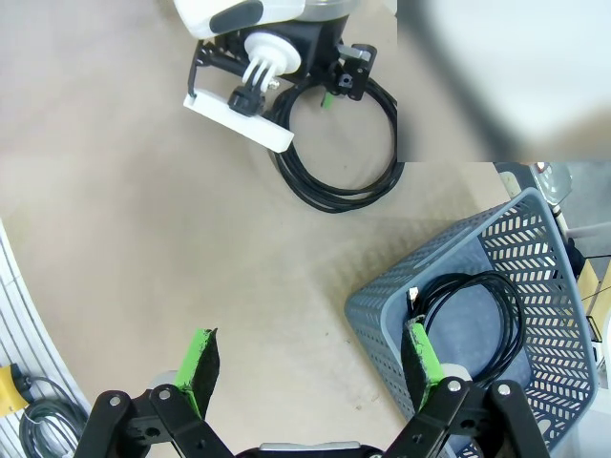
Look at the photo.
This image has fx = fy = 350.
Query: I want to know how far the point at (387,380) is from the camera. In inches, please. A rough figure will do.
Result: 14 inches.
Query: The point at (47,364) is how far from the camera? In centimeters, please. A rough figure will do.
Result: 40 centimeters.
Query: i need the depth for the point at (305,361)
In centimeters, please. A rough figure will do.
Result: 35 centimeters.
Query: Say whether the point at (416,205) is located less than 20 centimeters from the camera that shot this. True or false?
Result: False.
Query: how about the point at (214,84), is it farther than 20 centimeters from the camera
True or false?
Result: True.
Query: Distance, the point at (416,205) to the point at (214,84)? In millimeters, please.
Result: 279 millimeters.
